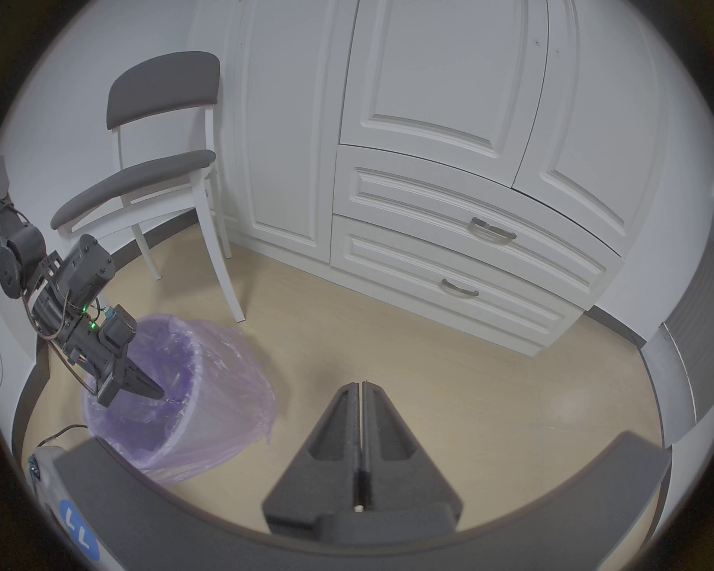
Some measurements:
* **3D distance between the spot at (277, 269) and the spot at (301, 125) (mm):** 504
* **the spot at (214, 424) vs the spot at (277, 269) nearer:** spot at (214, 424)
* **nearer to lens (the spot at (426, 244) / the spot at (412, 165)):** spot at (412, 165)
* **camera range to the spot at (301, 125) (mm):** 397
* **front-most of the spot at (481, 229), the spot at (270, 164):** spot at (481, 229)
